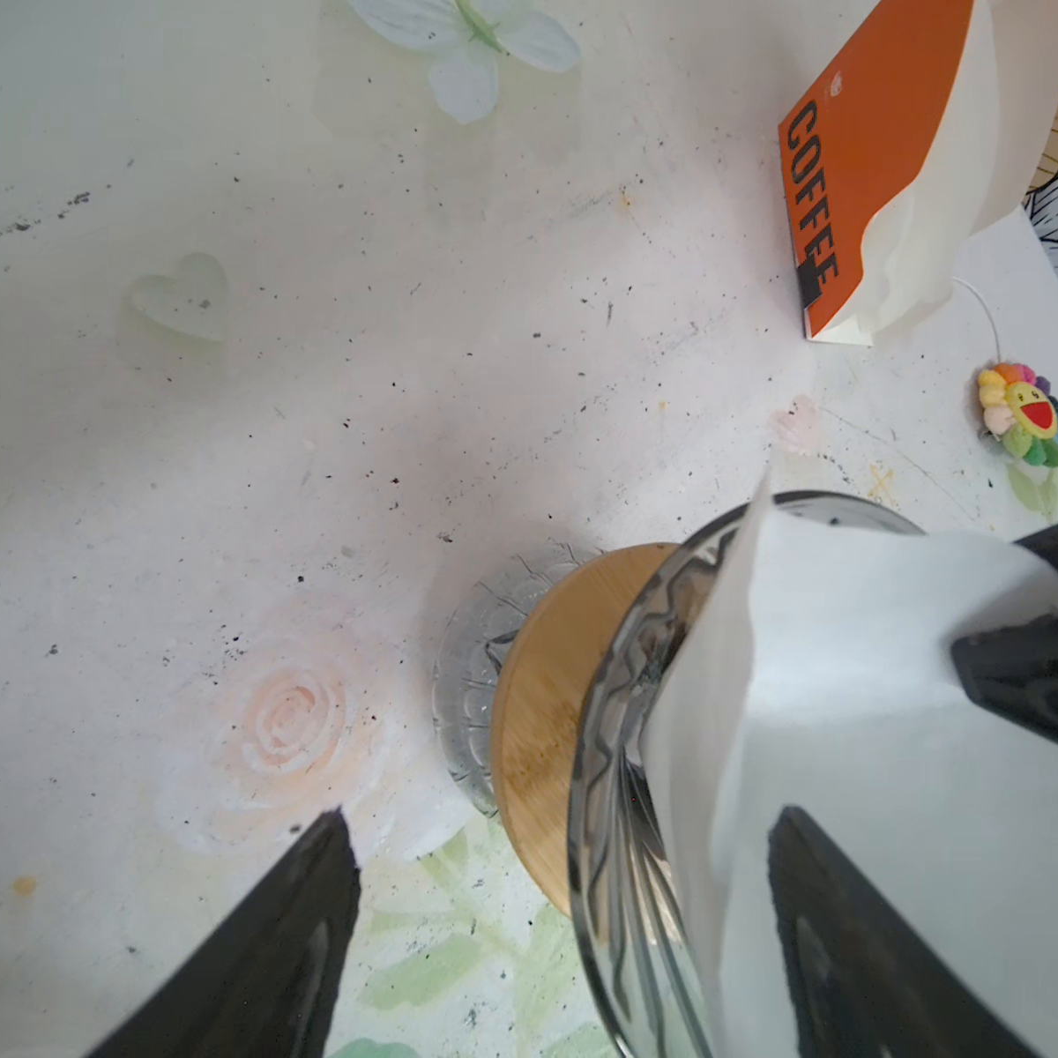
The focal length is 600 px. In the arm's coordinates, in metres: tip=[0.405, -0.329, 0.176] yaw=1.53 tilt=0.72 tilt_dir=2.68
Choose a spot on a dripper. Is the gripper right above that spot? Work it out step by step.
Dripper: at (611, 733)
Going straight down, the gripper lands at: (561, 852)
Error right in the image: about 0.009 m
Error up in the image: about 0.016 m
Image right, in the arm's axes = (cos(yaw), sin(yaw)) = (cos(1.53), sin(1.53)) = (0.041, 0.999)
Image up, in the arm's axes = (-sin(yaw), cos(yaw)) = (-0.999, 0.041)
Move = error right * image right + error up * image up = 0.009 * (0.041, 0.999) + 0.016 * (-0.999, 0.041) = (-0.016, 0.010) m
Goal = tip + move = (0.405, -0.329) + (-0.016, 0.010) = (0.389, -0.319) m
Length of the move = sqrt((-0.016)^2 + 0.010^2) = 0.019 m
Lined up (within 0.02 m)? 0.019 < 0.02, so yes
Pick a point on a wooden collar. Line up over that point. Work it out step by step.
Wooden collar: at (545, 697)
Going straight down, the gripper lands at: (561, 852)
Error right in the image: about 0.015 m, ignoring height (the point only appears left of the landing spot because of the viewpoint)
Error up in the image: about 0.017 m
Image right, in the arm's axes = (cos(yaw), sin(yaw)) = (cos(1.53), sin(1.53)) = (0.041, 0.999)
Image up, in the arm's axes = (-sin(yaw), cos(yaw)) = (-0.999, 0.041)
Move = error right * image right + error up * image up = 0.015 * (0.041, 0.999) + 0.017 * (-0.999, 0.041) = (-0.016, 0.016) m
Goal = tip + move = (0.405, -0.329) + (-0.016, 0.016) = (0.389, -0.313) m
Length of the move = sqrt((-0.016)^2 + 0.016^2) = 0.023 m
Lined up already (within 0.02 m)? 0.023 >= 0.02, so no
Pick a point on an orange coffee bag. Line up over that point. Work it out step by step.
Orange coffee bag: at (867, 155)
Going straight down, the gripper lands at: (561, 852)
Error right in the image: about 0.193 m
Error up in the image: about 0.243 m
Image right, in the arm's axes = (cos(yaw), sin(yaw)) = (cos(1.53), sin(1.53)) = (0.041, 0.999)
Image up, in the arm's axes = (-sin(yaw), cos(yaw)) = (-0.999, 0.041)
Move = error right * image right + error up * image up = 0.193 * (0.041, 0.999) + 0.243 * (-0.999, 0.041) = (-0.235, 0.203) m
Goal = tip + move = (0.405, -0.329) + (-0.235, 0.203) = (0.170, -0.126) m
Length of the move = sqrt((-0.235)^2 + 0.203^2) = 0.311 m
Lined up already (within 0.02 m)? 0.311 >= 0.02, so no
